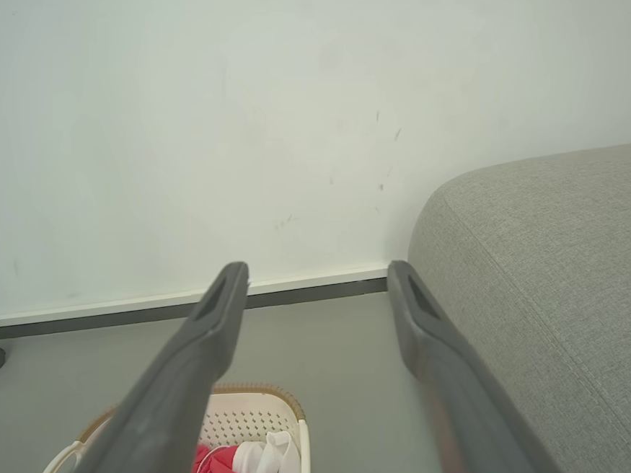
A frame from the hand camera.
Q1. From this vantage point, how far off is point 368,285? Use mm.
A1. It's about 770 millimeters away.

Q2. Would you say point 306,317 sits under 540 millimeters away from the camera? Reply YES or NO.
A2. NO

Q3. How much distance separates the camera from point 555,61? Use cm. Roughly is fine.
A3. Depth: 56 centimeters.

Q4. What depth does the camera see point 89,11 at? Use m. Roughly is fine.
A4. 0.53 meters from the camera.

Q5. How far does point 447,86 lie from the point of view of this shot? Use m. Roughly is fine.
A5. Approximately 0.58 meters.

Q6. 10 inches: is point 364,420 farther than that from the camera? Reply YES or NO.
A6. YES

